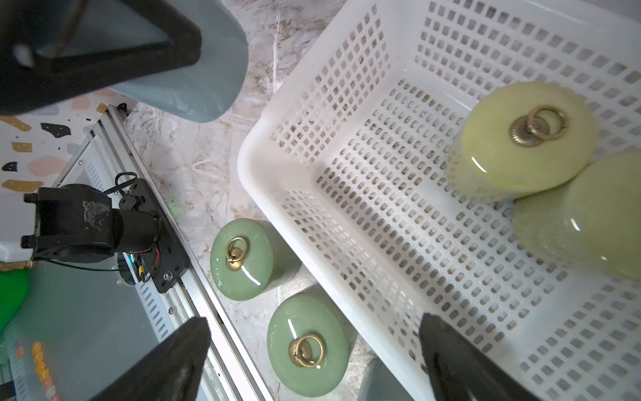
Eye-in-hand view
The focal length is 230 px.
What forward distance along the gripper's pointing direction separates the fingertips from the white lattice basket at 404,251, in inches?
The white lattice basket at 404,251 is 5.8 in ahead.
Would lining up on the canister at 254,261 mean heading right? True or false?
False
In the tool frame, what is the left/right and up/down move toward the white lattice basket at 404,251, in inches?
Move 4.0 in right and 3.1 in down.
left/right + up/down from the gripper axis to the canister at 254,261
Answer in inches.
It's 2.4 in left and 2.5 in down.
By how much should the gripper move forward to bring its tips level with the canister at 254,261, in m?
About 0.111 m along the axis.
